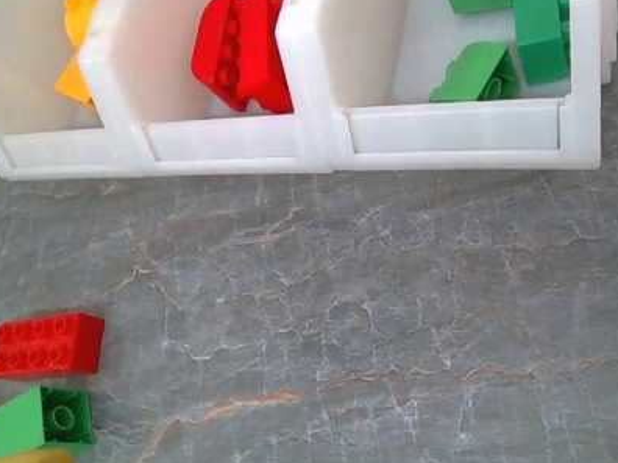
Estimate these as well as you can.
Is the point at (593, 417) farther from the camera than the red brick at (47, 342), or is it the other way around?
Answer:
the red brick at (47, 342)
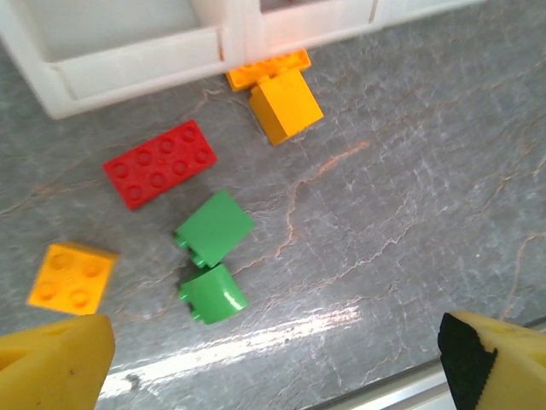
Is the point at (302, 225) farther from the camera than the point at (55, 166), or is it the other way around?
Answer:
the point at (302, 225)
